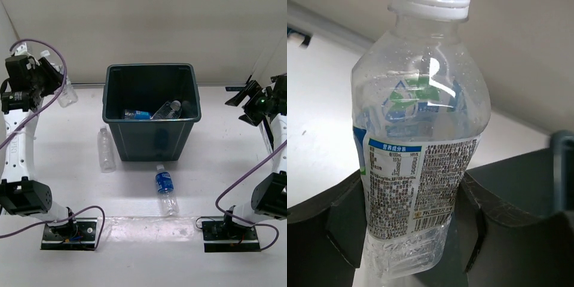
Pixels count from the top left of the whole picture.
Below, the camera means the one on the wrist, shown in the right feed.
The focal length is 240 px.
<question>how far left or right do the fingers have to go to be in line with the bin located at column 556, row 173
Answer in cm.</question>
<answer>14.5 cm right</answer>
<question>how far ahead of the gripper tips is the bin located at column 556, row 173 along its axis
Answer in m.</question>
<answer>0.050 m</answer>
